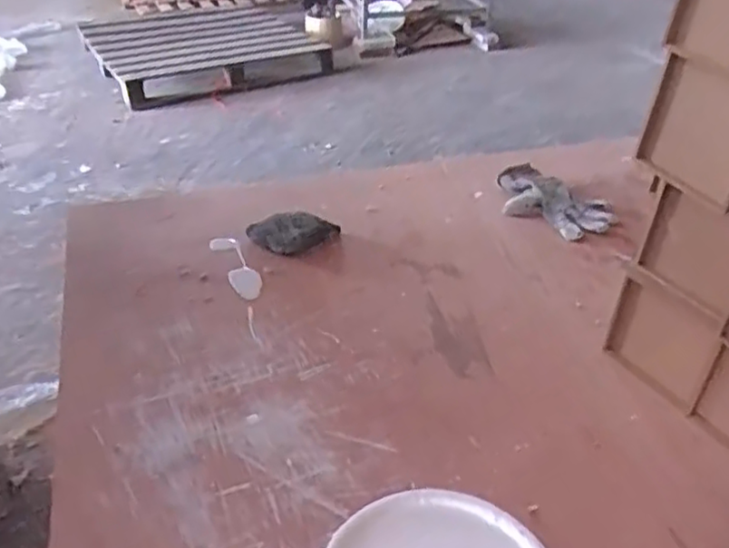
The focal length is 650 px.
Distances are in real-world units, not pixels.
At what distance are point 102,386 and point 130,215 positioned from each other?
343mm

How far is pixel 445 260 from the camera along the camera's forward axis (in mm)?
880

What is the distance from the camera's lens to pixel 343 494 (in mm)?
577

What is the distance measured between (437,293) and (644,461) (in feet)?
0.998

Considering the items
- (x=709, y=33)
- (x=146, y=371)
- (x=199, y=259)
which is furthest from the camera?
(x=199, y=259)

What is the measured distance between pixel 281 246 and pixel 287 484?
0.357m

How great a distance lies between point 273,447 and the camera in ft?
2.003

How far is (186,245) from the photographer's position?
865 mm

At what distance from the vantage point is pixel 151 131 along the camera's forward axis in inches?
105.68

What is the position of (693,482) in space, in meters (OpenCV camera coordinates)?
(0.306, 0.194, 0.603)

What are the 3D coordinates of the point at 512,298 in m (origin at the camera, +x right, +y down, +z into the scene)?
(0.187, 0.031, 0.818)

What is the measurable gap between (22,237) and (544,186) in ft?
5.806

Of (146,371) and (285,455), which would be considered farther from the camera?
(146,371)

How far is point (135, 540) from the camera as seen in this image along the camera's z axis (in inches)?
20.88

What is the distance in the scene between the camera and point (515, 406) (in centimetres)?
67.0

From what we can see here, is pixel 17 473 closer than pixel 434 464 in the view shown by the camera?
No

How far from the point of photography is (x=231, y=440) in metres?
0.614

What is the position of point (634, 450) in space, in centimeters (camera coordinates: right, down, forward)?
(26.2, 17.1, 63.0)

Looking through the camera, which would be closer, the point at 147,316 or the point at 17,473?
the point at 147,316

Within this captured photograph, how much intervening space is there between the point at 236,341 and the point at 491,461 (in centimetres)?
30.2

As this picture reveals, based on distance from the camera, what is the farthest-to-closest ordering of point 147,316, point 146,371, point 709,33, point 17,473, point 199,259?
point 17,473 → point 199,259 → point 147,316 → point 146,371 → point 709,33

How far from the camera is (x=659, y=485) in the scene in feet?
1.959

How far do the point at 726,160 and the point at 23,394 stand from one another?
5.115 feet
